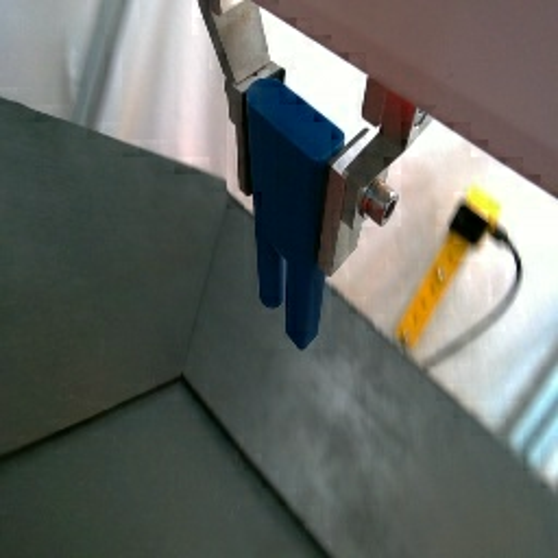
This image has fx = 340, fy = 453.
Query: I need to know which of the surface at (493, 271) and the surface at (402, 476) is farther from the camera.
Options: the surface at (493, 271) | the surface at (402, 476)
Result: the surface at (493, 271)
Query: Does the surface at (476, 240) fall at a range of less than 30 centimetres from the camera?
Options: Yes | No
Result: No
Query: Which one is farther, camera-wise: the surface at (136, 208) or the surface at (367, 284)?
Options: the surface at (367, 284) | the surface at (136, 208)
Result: the surface at (367, 284)
